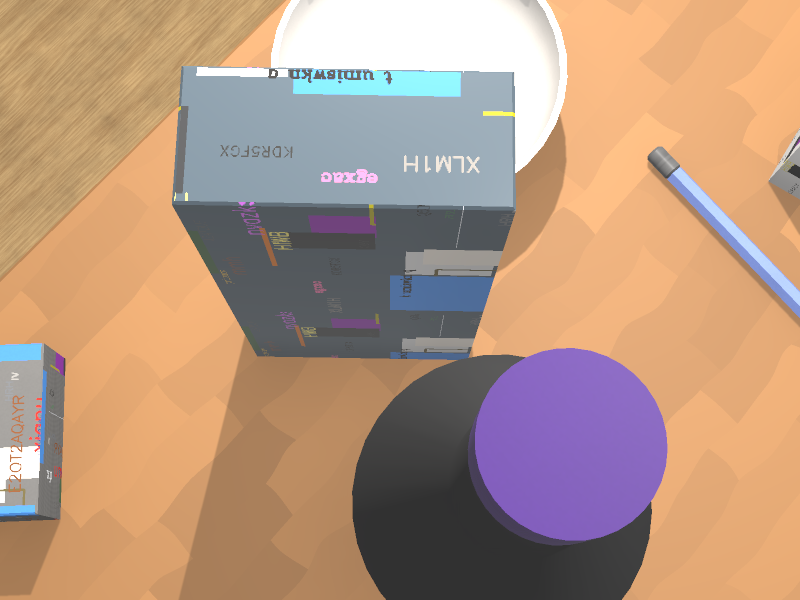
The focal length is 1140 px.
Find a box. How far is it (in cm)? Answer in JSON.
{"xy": [348, 203], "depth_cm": 29.7}
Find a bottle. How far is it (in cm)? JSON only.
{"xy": [528, 467], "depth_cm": 17.6}
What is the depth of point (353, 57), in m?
0.516
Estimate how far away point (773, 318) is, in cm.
49.3
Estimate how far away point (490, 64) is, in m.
0.515
